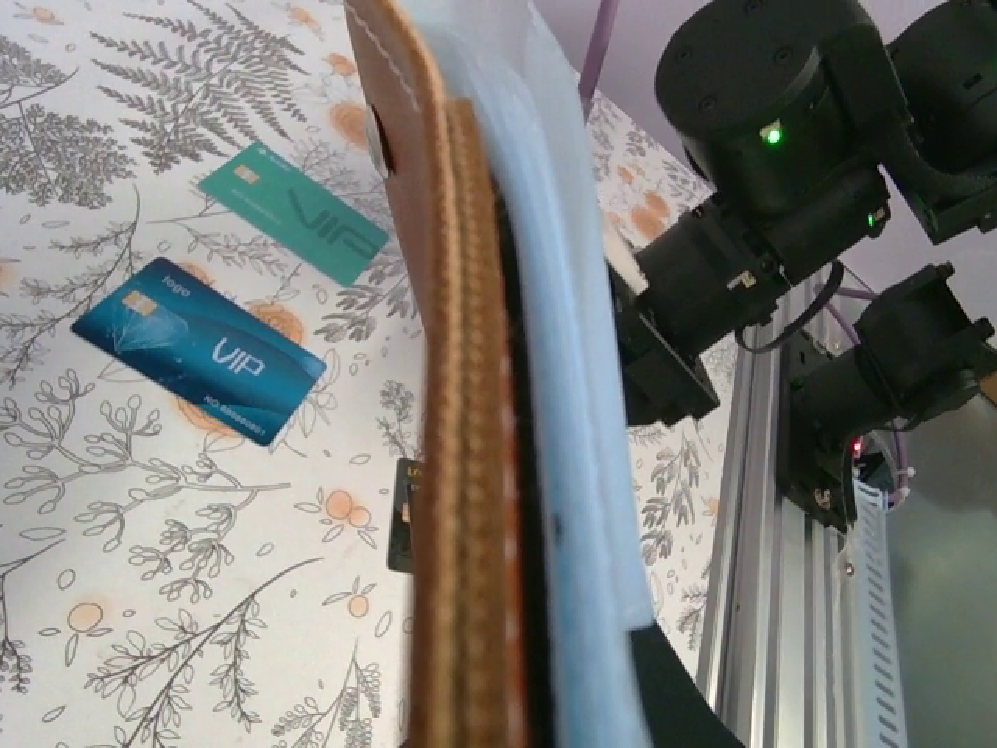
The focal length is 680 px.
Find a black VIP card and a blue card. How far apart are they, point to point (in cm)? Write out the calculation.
Black VIP card: at (391, 560), depth ~ 28.3 cm
Blue card: at (167, 326), depth ~ 27.8 cm
Gap in the image plane ~ 13.5 cm
Depth gap = 28.3 - 27.8 = 0.5 cm
Straight-line distance = sqrt(gap in the image plane**2 + depth gap**2) = sqrt(13.5**2 + 0.5**2) = 13.5 cm
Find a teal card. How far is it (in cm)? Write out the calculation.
Position in the image: (259, 186)
Edges: (227, 163), (368, 262)
Span in pixels = sqrt((368 - 227)**2 + (262 - 163)**2) = 172 px
Physical span ~ 8.5 cm
Depth = focal length * physical span / span in pixels = 680 * 8.5 / 172 = 33.6 cm
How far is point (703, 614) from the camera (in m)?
0.372
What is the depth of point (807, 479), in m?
0.486
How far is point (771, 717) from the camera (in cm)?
35.8
